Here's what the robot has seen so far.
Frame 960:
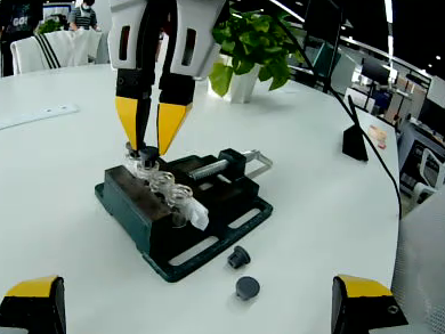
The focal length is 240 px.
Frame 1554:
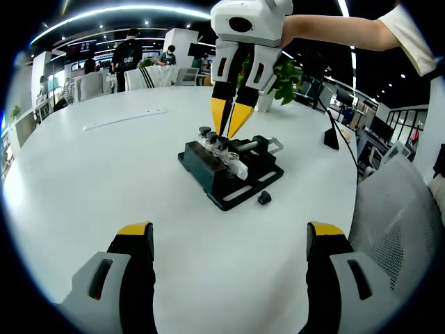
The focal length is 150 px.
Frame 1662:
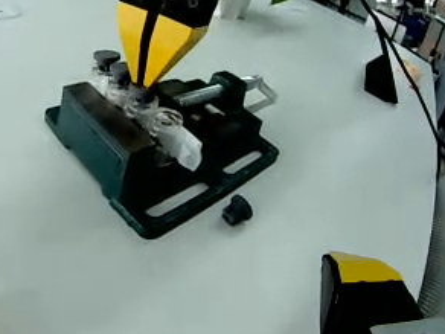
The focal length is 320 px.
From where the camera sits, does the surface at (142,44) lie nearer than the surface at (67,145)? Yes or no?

yes

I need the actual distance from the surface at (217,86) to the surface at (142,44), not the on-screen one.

109 mm

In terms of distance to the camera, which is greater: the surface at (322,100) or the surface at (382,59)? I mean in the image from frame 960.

the surface at (382,59)

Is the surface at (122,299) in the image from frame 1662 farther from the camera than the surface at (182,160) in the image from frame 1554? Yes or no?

no

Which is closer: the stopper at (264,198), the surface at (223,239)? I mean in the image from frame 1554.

the surface at (223,239)

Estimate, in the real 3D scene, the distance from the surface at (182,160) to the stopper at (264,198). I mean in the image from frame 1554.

144 mm

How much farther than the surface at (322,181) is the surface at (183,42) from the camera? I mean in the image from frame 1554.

3115 mm

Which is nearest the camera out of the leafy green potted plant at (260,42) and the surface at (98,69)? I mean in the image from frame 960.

the leafy green potted plant at (260,42)

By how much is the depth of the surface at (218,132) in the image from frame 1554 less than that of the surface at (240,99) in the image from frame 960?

499 mm

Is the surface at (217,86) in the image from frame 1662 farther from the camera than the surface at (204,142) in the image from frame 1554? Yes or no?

yes

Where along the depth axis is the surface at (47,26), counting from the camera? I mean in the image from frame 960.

1888 mm

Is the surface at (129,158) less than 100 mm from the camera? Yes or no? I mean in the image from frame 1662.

no

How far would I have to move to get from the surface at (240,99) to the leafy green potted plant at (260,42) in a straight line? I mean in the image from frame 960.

183 mm

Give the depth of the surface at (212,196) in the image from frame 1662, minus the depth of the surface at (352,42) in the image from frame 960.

-4743 mm

